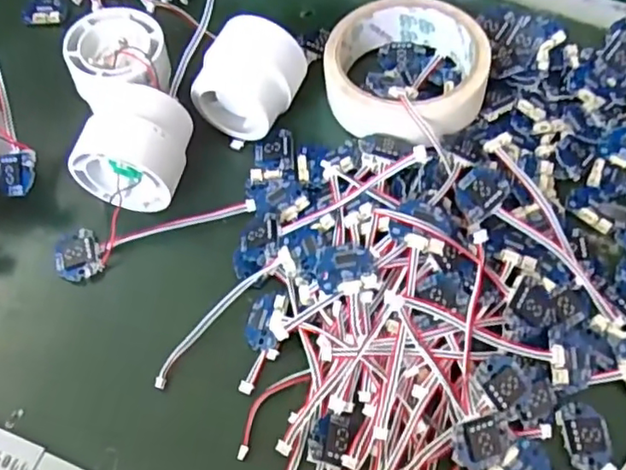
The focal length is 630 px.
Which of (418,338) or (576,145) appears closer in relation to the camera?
(418,338)

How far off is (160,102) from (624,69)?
0.283 m

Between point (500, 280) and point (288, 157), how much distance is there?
137 mm

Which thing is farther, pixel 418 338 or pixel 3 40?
pixel 3 40

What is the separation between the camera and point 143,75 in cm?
34.4

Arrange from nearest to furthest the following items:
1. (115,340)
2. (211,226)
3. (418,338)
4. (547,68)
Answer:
(418,338), (115,340), (211,226), (547,68)

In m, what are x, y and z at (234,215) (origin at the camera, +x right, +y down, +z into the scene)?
(-0.044, -0.011, 0.349)

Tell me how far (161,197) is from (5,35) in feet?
0.641

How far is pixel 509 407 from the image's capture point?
292mm

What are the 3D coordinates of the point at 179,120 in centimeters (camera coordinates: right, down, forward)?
(-7.2, -6.1, 33.7)

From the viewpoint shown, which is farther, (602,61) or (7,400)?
(602,61)

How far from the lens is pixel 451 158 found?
34.3cm

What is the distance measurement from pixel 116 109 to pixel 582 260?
253 millimetres

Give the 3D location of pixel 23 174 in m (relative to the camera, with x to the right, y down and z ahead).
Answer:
(-0.152, -0.032, 0.329)

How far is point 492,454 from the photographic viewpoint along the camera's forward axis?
28.0cm

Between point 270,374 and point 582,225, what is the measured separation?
0.189 meters

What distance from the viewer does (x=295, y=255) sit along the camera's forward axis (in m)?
0.312

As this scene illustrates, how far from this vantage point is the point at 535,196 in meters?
0.342

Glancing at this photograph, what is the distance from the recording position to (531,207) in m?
0.344

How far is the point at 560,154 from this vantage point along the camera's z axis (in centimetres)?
36.2

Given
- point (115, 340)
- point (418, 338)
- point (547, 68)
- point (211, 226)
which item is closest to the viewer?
point (418, 338)

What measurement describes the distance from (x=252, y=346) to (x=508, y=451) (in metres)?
0.127

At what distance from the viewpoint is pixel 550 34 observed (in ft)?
1.318
